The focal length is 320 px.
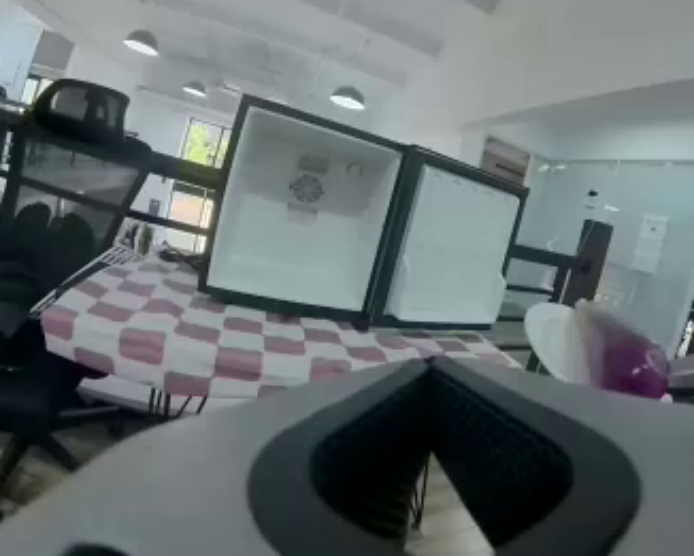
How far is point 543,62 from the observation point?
200.1 centimetres

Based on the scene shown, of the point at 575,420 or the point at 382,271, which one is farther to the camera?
the point at 382,271

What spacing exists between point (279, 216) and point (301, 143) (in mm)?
225

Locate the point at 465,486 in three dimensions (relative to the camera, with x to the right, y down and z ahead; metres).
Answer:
(0.034, 0.069, 0.094)

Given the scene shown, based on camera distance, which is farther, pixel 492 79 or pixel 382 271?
pixel 492 79

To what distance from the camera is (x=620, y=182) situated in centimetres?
295.5

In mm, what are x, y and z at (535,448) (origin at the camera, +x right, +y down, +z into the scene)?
(41, 42, 65)

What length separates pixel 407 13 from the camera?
318.6 centimetres

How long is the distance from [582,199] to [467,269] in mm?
3967

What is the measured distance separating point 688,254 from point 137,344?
421.9 cm

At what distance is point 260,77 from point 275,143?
15.636 ft

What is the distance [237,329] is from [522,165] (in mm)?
4707

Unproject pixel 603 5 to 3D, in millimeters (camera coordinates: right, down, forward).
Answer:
(1868, -2008, 1356)

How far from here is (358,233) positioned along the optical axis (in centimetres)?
100.5

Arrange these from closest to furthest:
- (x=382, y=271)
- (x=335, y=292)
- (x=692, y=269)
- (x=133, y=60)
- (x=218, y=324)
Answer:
(x=218, y=324) → (x=382, y=271) → (x=335, y=292) → (x=692, y=269) → (x=133, y=60)

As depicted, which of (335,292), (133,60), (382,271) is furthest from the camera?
(133,60)

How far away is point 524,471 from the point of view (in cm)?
6.8

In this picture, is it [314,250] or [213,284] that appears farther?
[314,250]

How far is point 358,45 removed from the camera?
4.016 m

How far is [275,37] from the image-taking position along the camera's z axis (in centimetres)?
392.9

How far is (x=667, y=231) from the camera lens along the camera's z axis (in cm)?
243.1

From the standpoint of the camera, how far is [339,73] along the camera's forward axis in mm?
4599

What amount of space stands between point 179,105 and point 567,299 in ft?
18.757
